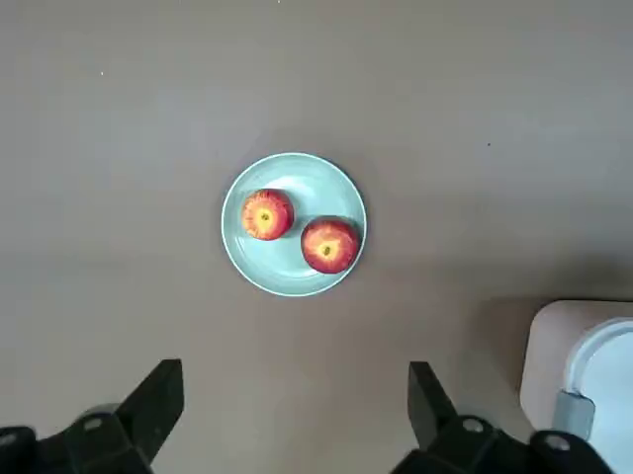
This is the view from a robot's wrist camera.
Input: Next, the distance between the plate near (294, 276) and point (355, 56).
A: 60.8 cm B: 31.1 cm C: 118.9 cm D: 232.5 cm
Output: B
Input: How far off is the plate near (294, 276) from whoever took this picture?
A: 36.3 cm B: 23.9 cm C: 15.7 cm D: 55.2 cm
Output: D
Input: How far does the camera sit from point (121, 397)?
A: 267.7 cm B: 61.4 cm C: 128.2 cm D: 558.7 cm
Output: B
Input: Which would the camera see as farther away: point (269, 460) or point (119, 139)?
A: point (119, 139) B: point (269, 460)
Output: B
Input: What's the camera depth reading for point (355, 56)?
A: 50.9 cm B: 79.5 cm
Output: A
Input: Point (475, 29) is how far from the camera?
A: 49.7 cm B: 10.9 cm C: 106.2 cm D: 23.3 cm
Output: A
Input: Quick one: depth of point (247, 217)?
A: 48.6 cm B: 31.7 cm C: 20.6 cm D: 13.4 cm
Output: A
Input: If you measured straight from point (269, 460) to point (121, 397) with a ruler, what would you get?
A: 26.1 cm B: 44.9 cm
Output: A
